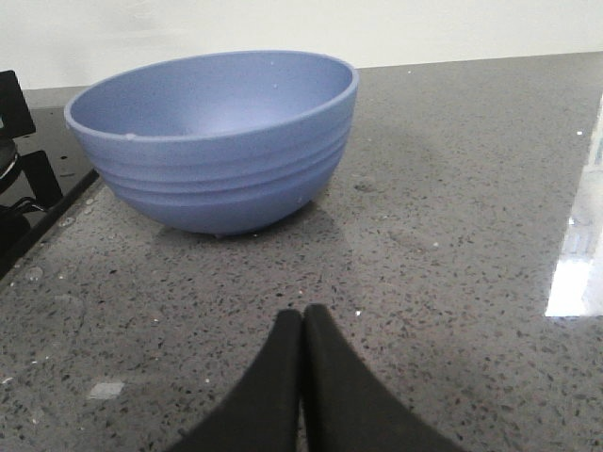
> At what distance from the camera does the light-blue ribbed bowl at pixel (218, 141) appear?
17.8 centimeters.
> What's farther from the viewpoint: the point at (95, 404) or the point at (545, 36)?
The point at (545, 36).
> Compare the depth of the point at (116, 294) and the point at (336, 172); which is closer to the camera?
The point at (116, 294).
